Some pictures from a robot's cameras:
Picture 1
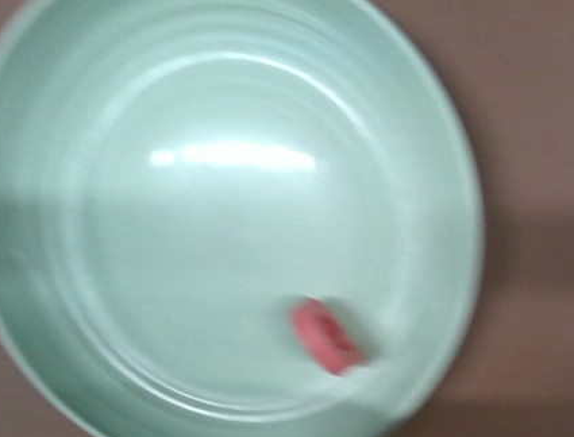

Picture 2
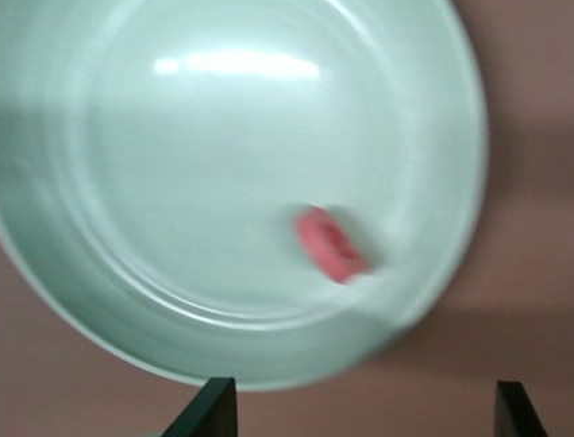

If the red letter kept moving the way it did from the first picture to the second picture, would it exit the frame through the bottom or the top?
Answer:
The top
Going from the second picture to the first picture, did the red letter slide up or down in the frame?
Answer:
Down
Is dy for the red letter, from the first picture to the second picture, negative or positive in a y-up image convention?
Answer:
Positive
